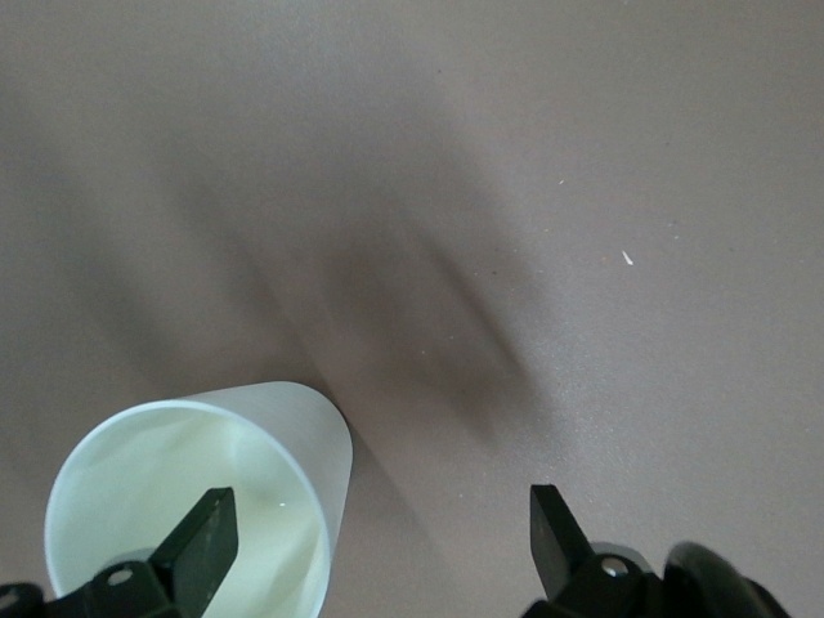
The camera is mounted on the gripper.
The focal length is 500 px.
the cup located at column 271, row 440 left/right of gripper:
left
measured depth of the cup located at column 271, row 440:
4.7in
